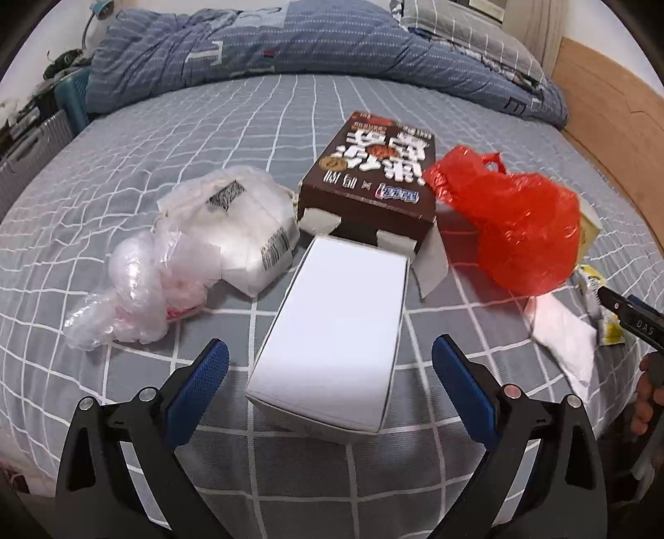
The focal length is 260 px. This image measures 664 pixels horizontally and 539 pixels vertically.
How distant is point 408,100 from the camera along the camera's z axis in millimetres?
509

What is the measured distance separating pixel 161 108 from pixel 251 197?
0.62 meters

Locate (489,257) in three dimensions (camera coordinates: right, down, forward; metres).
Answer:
(0.113, -0.011, 0.155)

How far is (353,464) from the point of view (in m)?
0.10

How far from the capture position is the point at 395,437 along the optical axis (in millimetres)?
110

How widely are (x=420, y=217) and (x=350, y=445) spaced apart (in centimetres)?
13.7

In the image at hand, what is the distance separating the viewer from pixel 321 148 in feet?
0.93

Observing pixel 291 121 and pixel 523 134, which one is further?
pixel 523 134

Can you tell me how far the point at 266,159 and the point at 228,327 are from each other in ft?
0.65

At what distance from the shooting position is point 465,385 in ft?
0.26

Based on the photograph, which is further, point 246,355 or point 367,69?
point 367,69

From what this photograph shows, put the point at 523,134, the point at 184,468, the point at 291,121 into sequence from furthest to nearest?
1. the point at 523,134
2. the point at 291,121
3. the point at 184,468

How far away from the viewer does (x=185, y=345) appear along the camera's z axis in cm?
13.1

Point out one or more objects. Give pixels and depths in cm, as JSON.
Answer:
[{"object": "red bag", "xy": [515, 224], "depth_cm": 12.4}, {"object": "bed", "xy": [248, 116], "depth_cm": 35.9}]

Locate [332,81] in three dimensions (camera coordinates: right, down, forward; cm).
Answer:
(0.8, -53.6, 56.7)

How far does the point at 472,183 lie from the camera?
139 mm

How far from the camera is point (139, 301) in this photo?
0.10 metres

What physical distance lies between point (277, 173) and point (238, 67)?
64.8 cm
